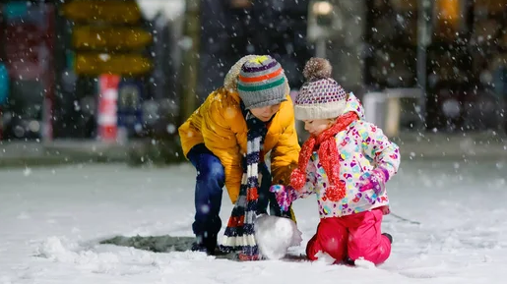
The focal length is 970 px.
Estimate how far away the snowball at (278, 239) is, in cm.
490.6
